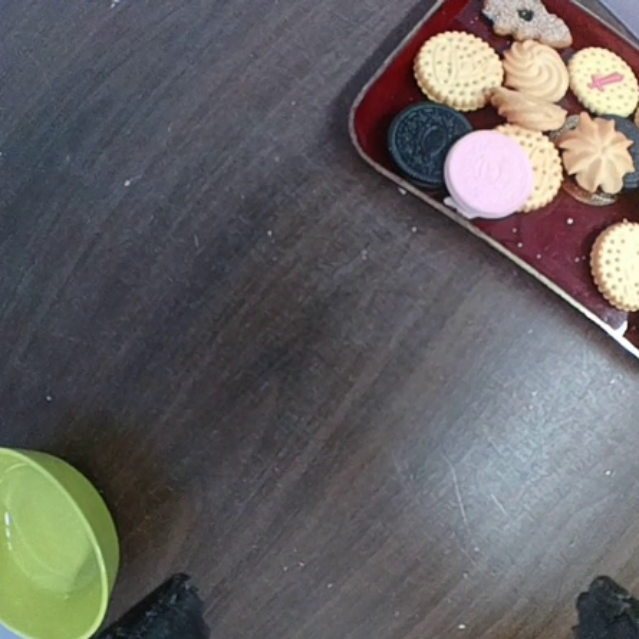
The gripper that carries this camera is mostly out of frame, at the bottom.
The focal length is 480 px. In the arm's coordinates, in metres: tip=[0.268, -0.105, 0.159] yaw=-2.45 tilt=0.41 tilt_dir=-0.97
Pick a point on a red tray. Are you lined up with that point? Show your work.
Red tray: pixel (550, 240)
Where the gripper would land: (378, 458)
Offset right in the picture ≈ 0.091 m
Offset up in the picture ≈ 0.114 m
Picture right, in the arm's axes = (cos(yaw), sin(yaw)) = (cos(-2.45), sin(-2.45)) = (-0.770, -0.638)
Picture up, in the arm's axes = (-sin(yaw), cos(yaw)) = (0.638, -0.770)
Move = offset right * picture right + offset up * picture up = 0.091 * (-0.770, -0.638) + 0.114 * (0.638, -0.770) = (0.003, -0.146) m
New position = tip + move = (0.268, -0.105) + (0.003, -0.146) = (0.271, -0.251) m
Distance to move = sqrt(0.003^2 + (-0.146)^2) = 0.146 m
Lined up (within 0.02 m)? 0.146 >= 0.02, so no
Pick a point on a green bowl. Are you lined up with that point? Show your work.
Green bowl: pixel (33, 539)
Where the gripper would land: (378, 458)
Offset right in the picture ≈ -0.206 m
Offset up in the picture ≈ -0.055 m
Picture right, in the arm's axes = (cos(yaw), sin(yaw)) = (cos(-2.45), sin(-2.45)) = (-0.770, -0.638)
Picture up, in the arm's axes = (-sin(yaw), cos(yaw)) = (0.638, -0.770)
Move = offset right * picture right + offset up * picture up = -0.206 * (-0.770, -0.638) + (-0.055) * (0.638, -0.770) = (0.124, 0.174) m
New position = tip + move = (0.268, -0.105) + (0.124, 0.174) = (0.392, 0.069) m
Distance to move = sqrt(0.124^2 + 0.174^2) = 0.214 m
Lined up (within 0.02 m)? 0.214 >= 0.02, so no
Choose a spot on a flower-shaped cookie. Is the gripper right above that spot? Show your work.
Flower-shaped cookie: pixel (598, 158)
Where the gripper would land: (378, 458)
Offset right in the picture ≈ 0.113 m
Offset up in the picture ≈ 0.156 m
Picture right, in the arm's axes = (cos(yaw), sin(yaw)) = (cos(-2.45), sin(-2.45)) = (-0.770, -0.638)
Picture up, in the arm's axes = (-sin(yaw), cos(yaw)) = (0.638, -0.770)
Move = offset right * picture right + offset up * picture up = 0.113 * (-0.770, -0.638) + 0.156 * (0.638, -0.770) = (0.013, -0.192) m
New position = tip + move = (0.268, -0.105) + (0.013, -0.192) = (0.281, -0.297) m
Distance to move = sqrt(0.013^2 + (-0.192)^2) = 0.192 m
Lined up (within 0.02 m)? 0.192 >= 0.02, so no
